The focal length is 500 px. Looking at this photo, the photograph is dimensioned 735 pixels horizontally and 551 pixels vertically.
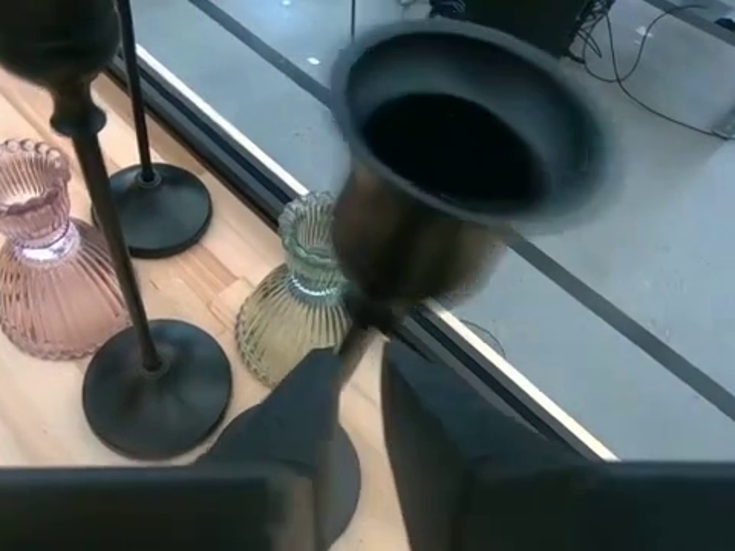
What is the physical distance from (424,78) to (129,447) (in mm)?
200

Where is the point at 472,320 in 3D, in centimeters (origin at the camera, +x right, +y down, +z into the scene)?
(27.1, 11.9, 133.8)

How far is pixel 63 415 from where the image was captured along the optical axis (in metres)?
0.212

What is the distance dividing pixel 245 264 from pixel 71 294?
9.6cm

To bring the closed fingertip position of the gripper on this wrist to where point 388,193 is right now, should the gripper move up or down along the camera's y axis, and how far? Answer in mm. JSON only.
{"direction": "up", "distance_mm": 31}

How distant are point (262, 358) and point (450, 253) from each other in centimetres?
18.3

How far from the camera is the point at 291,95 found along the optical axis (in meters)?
1.704

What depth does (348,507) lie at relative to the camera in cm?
21.7

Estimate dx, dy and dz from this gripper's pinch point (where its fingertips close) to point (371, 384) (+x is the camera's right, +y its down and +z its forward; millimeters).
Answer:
(3, 37, 146)

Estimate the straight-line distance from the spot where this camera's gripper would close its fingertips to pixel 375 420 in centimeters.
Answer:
14.6

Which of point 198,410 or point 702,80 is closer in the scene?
point 198,410

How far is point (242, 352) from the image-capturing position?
0.247m

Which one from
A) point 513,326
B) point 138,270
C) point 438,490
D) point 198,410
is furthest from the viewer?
point 513,326

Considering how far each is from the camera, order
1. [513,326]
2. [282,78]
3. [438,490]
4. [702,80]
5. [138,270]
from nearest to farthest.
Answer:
1. [438,490]
2. [138,270]
3. [513,326]
4. [282,78]
5. [702,80]

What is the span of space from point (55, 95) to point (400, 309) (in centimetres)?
7.6

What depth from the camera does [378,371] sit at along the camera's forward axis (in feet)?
0.856

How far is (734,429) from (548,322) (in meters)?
0.503

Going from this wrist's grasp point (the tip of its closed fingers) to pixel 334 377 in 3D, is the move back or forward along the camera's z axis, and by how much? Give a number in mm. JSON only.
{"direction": "back", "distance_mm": 24}

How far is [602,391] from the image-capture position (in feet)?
4.287

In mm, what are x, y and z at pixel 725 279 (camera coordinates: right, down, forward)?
(1092, 12, 1638)

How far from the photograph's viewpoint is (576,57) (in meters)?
2.201

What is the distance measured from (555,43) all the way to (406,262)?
2283 millimetres

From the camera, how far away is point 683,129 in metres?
2.069

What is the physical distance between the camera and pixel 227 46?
178.4 cm

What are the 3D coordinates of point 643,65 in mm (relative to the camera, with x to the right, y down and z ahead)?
(1197, -919, 2294)

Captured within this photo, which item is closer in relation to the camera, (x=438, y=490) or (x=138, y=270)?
(x=438, y=490)

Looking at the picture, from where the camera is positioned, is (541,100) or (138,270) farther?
(138,270)
